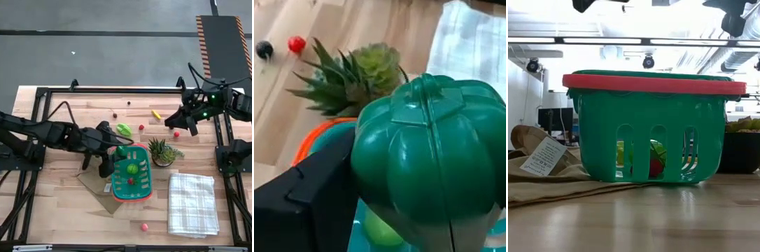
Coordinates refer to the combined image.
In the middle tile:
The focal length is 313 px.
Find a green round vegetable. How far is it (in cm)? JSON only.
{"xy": [438, 157], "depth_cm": 7.1}
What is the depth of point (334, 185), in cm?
7.2
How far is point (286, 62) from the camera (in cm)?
45.5
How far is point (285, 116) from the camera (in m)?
0.40
